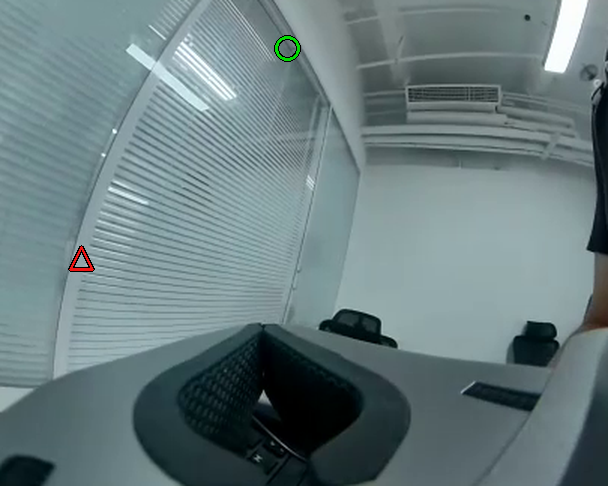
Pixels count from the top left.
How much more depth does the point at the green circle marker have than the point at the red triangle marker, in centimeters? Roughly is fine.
55 cm

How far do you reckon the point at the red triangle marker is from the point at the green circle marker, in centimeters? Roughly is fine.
120 cm

